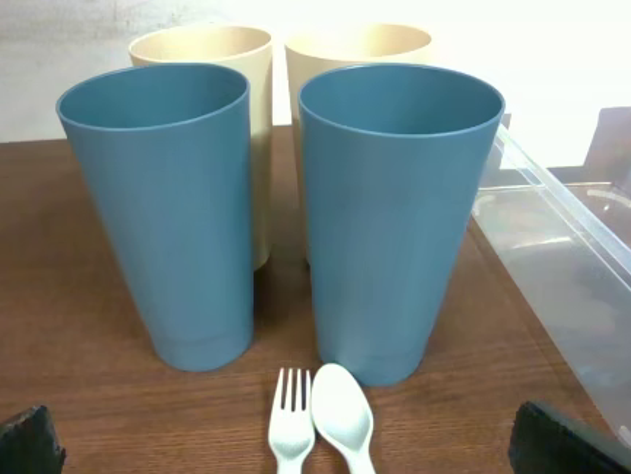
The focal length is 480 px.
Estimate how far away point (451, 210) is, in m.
0.205
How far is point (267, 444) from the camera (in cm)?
26.3
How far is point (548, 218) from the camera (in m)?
0.266
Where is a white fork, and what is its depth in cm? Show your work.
Location: (290, 420)
Opposite edges: (270, 446), (312, 446)
Size in pixels = 312 − 270 = 42 px
Actual size ≈ 2.3 cm
Distance = focal length × actual size ÷ size in pixels = 480 × 2.3 ÷ 42 = 26.3 cm
